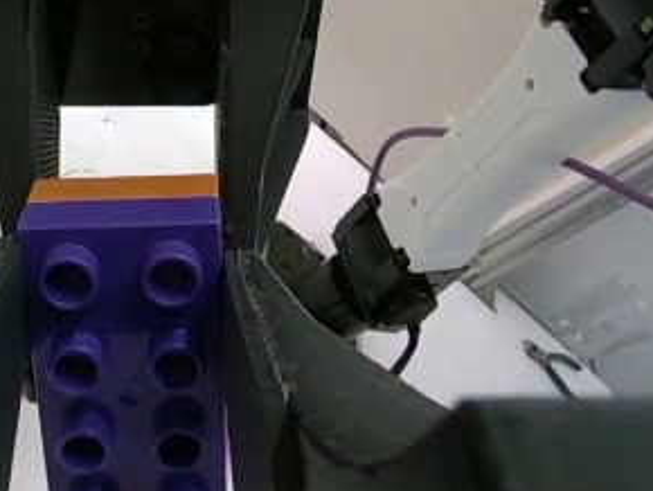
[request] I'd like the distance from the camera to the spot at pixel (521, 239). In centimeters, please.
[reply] 102.9cm
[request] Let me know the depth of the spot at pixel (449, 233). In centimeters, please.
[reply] 59.3cm
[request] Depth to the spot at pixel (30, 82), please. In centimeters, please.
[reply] 14.9cm
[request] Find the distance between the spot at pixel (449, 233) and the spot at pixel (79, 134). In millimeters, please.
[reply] 276mm
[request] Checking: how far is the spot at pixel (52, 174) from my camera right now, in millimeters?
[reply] 164mm
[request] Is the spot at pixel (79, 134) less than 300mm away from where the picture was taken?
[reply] No
